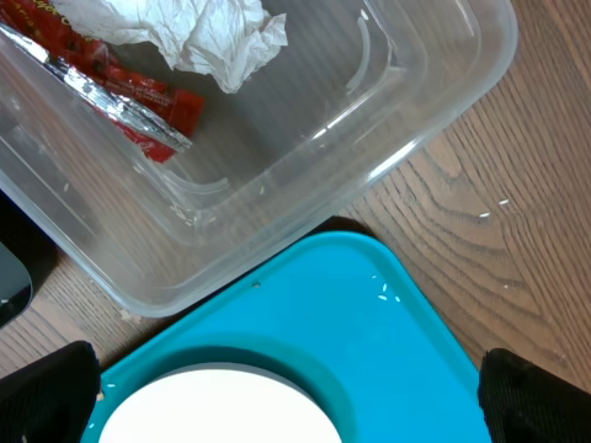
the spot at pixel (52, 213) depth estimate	257 mm
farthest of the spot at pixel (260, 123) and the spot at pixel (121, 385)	The spot at pixel (121, 385)
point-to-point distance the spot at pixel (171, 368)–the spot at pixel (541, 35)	329 mm
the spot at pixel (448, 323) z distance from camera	296 mm
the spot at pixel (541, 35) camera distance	238 mm
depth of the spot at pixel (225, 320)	284 mm
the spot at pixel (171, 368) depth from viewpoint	293 mm
